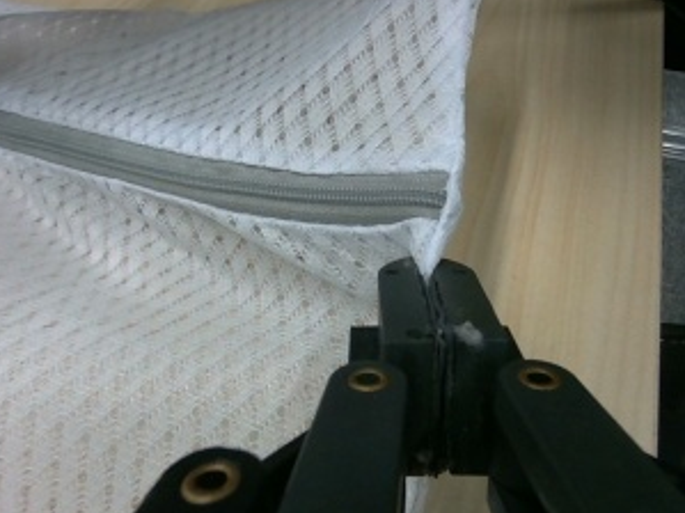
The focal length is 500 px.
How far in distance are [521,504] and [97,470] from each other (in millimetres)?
99

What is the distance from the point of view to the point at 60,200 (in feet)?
0.56

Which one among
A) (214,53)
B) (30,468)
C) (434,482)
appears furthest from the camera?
(214,53)

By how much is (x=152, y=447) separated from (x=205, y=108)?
0.361 feet

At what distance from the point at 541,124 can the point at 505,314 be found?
0.264 ft

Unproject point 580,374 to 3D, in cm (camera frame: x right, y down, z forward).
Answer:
(6.1, 3.0, 12.1)

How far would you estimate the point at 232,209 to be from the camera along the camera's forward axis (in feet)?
0.46

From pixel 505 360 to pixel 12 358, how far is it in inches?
5.13

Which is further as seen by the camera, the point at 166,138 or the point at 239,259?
the point at 166,138

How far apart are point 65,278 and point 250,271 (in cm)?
5.7

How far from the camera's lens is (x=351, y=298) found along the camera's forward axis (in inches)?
4.87

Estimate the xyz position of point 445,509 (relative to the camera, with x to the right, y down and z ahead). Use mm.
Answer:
(22, 53, 102)

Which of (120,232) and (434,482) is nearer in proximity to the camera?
(434,482)

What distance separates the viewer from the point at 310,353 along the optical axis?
0.11 metres

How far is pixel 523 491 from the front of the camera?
0.07 m

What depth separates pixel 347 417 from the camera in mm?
62

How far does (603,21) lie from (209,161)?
176 mm

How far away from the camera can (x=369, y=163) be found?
14.8 centimetres

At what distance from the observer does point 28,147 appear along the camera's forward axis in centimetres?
18.0

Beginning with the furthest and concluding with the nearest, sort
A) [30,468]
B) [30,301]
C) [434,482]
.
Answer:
1. [30,301]
2. [30,468]
3. [434,482]

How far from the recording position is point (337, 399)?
0.216 ft

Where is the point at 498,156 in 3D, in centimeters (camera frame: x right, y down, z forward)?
(5.4, -3.4, 16.7)

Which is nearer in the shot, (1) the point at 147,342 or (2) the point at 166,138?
(1) the point at 147,342
